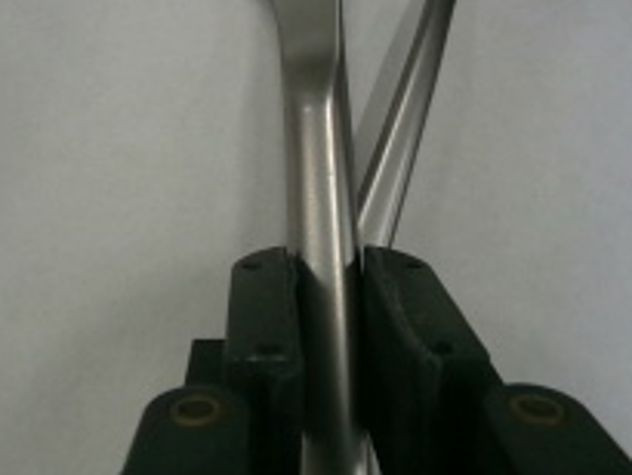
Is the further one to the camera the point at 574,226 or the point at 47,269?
the point at 574,226

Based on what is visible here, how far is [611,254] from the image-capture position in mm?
134

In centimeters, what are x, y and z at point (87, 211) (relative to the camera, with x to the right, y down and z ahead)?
(-4.0, -0.5, 11.3)

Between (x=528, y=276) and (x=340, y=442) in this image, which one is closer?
(x=340, y=442)

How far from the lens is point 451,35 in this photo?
0.136m

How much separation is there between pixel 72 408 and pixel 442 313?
0.063 metres

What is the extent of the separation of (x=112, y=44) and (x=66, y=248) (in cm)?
3.8

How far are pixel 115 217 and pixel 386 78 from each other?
5.8 cm

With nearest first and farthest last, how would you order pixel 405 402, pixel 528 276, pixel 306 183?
1. pixel 405 402
2. pixel 306 183
3. pixel 528 276

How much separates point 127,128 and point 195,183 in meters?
0.016

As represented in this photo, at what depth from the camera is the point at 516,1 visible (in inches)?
5.55

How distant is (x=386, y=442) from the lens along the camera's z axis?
8.3 cm

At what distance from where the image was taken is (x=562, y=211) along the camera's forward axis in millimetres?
134

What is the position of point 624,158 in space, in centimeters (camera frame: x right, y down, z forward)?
(6.2, -1.6, 13.9)

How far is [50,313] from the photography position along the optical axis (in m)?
0.109

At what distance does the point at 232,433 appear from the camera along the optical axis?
63 millimetres

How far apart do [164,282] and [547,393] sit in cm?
6.6

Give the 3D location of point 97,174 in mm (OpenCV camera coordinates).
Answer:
(-38, -11, 115)

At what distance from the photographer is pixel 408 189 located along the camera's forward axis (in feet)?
0.418

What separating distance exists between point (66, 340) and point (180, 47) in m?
0.057

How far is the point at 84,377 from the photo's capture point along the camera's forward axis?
0.108 m

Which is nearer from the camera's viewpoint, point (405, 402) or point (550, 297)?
point (405, 402)

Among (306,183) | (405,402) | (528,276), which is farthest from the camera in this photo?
(528,276)
